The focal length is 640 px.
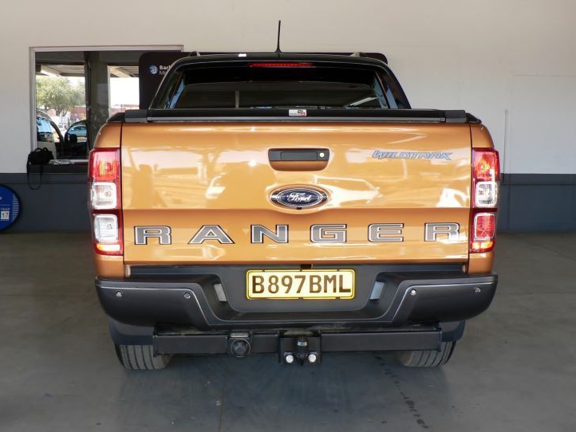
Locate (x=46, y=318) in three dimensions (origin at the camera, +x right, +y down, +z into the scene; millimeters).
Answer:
(-1713, 728, 4496)

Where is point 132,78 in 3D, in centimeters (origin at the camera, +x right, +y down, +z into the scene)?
(-205, -181, 833)

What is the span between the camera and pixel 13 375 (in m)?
3.44

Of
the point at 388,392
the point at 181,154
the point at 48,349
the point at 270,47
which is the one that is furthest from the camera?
the point at 270,47

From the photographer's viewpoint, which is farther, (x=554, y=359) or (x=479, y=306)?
(x=554, y=359)

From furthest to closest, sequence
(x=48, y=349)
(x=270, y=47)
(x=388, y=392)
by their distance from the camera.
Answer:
(x=270, y=47) > (x=48, y=349) > (x=388, y=392)

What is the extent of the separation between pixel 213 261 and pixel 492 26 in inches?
274

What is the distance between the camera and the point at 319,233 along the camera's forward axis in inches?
102

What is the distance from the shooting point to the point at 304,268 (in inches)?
103

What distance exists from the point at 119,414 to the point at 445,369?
1.76 metres

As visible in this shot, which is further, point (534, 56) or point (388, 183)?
point (534, 56)

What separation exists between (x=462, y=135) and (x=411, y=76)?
588 centimetres

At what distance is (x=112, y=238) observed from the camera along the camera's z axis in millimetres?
2541

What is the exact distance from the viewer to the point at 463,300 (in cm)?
259

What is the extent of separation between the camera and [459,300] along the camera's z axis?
2.59 m

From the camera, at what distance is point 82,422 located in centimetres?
285

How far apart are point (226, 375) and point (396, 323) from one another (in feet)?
4.04

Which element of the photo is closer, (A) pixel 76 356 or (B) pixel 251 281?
(B) pixel 251 281

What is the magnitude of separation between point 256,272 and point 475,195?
943 millimetres

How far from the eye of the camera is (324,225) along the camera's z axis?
259 cm

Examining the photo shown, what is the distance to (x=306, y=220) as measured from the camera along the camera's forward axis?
2.57 metres

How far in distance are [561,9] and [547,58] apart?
2.12 ft

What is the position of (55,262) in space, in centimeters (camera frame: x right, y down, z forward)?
(-235, 47, 641)
